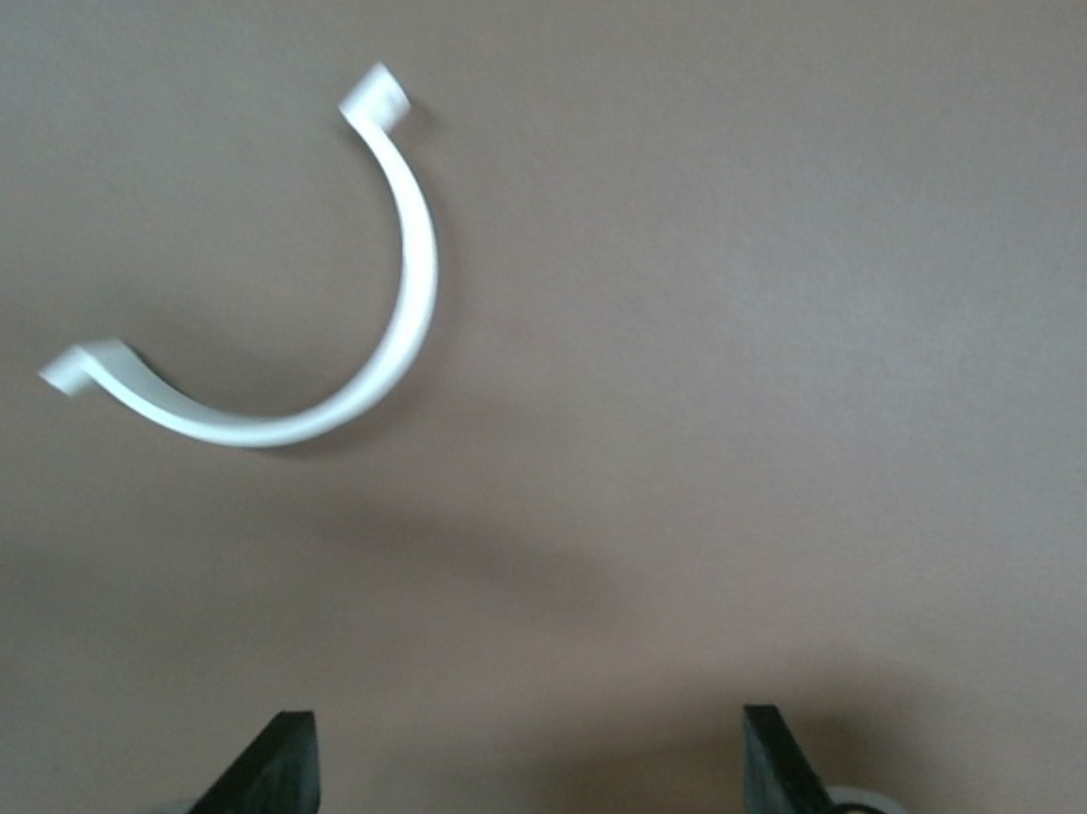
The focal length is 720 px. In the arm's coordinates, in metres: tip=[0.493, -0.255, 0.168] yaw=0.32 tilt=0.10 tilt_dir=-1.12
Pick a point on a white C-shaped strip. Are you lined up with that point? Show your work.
White C-shaped strip: at (377, 102)
Spot straight below the gripper: (552, 516)
Error right in the image ~ -0.067 m
Error up in the image ~ 0.179 m
Image right, in the arm's axes = (cos(yaw), sin(yaw)) = (cos(0.32), sin(0.32)) = (0.949, 0.315)
Image up, in the arm's axes = (-sin(yaw), cos(yaw)) = (-0.315, 0.949)
Move = error right * image right + error up * image up = -0.067 * (0.949, 0.315) + 0.179 * (-0.315, 0.949) = (-0.120, 0.149) m
Target = tip + move = (0.493, -0.255) + (-0.120, 0.149) = (0.373, -0.106) m
Length of the move = sqrt((-0.120)**2 + 0.149**2) = 0.191 m
Lined up (within 0.02 m)? 0.191 >= 0.02, so no
